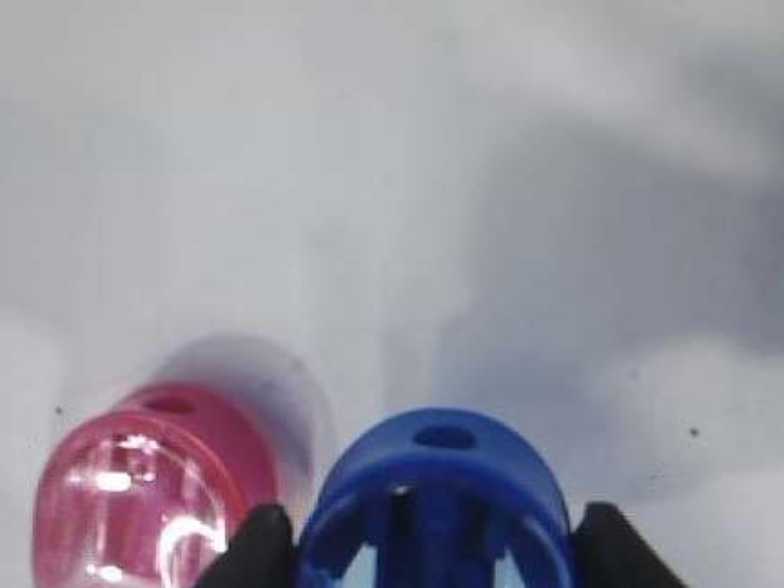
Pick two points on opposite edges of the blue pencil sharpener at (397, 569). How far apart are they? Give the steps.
Actual size ≈ 3.2 cm
Edges: (300, 566), (574, 576)
Size in pixels = √((574 − 300)² + (576 − 566)²) = 274 px
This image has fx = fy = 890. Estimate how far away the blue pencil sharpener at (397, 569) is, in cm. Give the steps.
Depth = focal length × actual size / size in pixels = 890 × 3.2 / 274 = 10.4 cm
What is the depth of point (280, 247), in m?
0.146
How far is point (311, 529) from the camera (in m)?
0.105
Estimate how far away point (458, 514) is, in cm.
10.3
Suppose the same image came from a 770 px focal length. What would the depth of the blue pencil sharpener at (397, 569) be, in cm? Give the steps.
Depth = focal length × actual size / size in pixels = 770 × 3.2 / 274 = 9.0 cm
